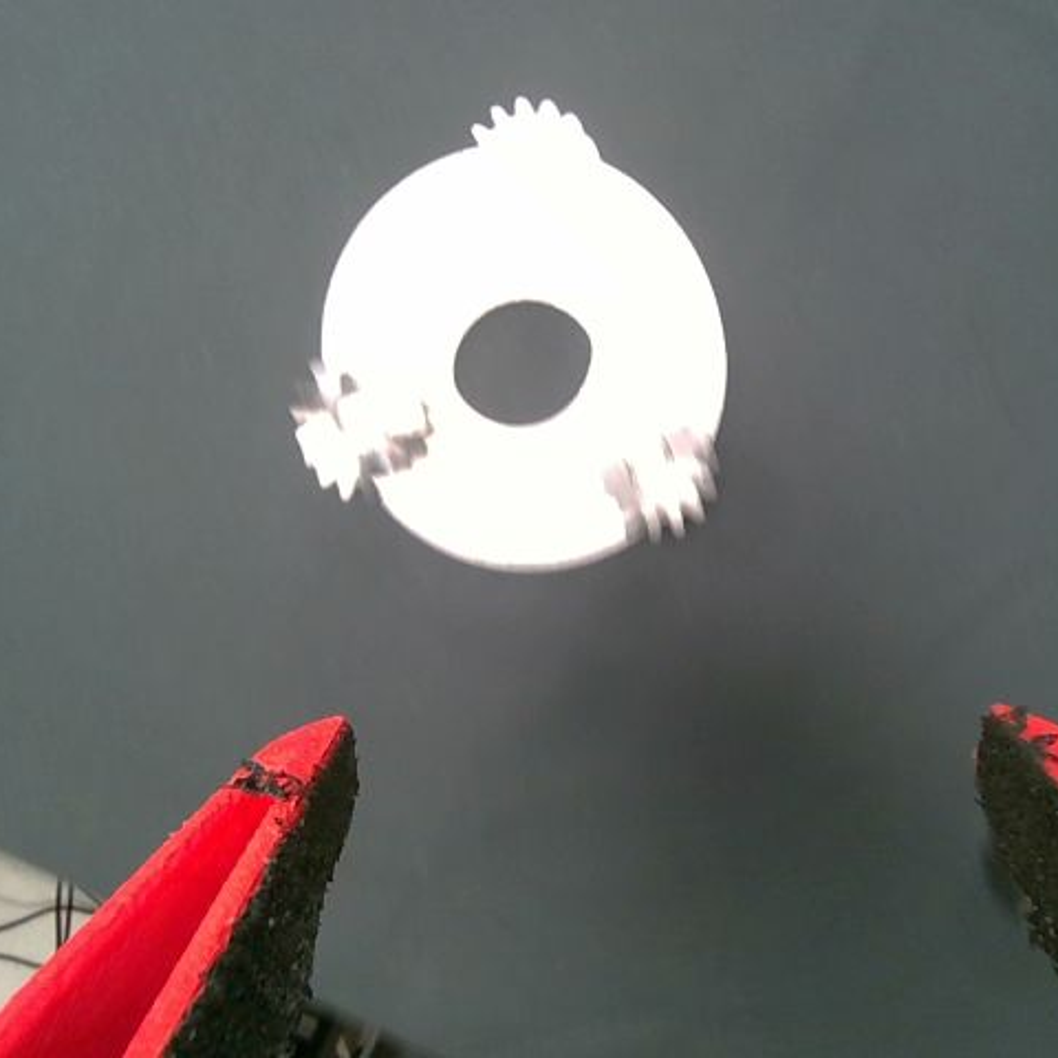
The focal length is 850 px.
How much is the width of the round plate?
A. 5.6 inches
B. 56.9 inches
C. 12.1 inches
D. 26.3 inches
A
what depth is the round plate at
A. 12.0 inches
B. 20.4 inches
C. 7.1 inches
A
